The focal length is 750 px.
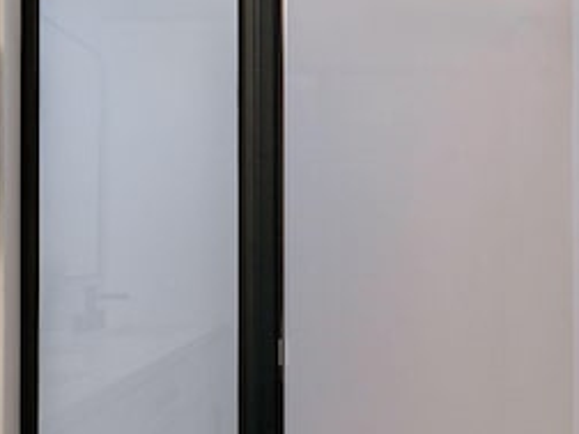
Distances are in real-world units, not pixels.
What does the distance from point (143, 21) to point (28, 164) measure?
0.34 meters

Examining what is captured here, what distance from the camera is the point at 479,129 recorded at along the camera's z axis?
2346 mm

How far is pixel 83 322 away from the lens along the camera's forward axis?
1.35 metres

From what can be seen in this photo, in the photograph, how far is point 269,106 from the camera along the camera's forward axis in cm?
131

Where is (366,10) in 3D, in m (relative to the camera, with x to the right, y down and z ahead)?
(0.25, -0.65, 2.38)

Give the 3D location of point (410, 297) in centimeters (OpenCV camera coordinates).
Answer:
(39, 26, 236)

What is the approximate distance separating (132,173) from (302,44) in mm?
1151

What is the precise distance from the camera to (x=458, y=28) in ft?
7.74

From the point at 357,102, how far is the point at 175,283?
119cm

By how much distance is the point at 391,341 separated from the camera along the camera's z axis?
2.36m

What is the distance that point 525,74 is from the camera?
2.33m

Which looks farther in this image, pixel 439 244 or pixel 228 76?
pixel 439 244

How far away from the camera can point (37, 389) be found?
1.27m

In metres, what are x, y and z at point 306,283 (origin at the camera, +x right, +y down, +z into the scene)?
(0.06, 0.21, 2.39)

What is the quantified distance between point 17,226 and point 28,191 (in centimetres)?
6

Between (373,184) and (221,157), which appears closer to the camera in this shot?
(221,157)

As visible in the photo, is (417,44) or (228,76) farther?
(417,44)

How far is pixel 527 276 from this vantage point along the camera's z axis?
7.61 feet

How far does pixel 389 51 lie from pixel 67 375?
4.89 ft

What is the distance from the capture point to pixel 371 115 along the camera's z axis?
238 cm

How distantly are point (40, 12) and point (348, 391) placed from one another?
1506 mm
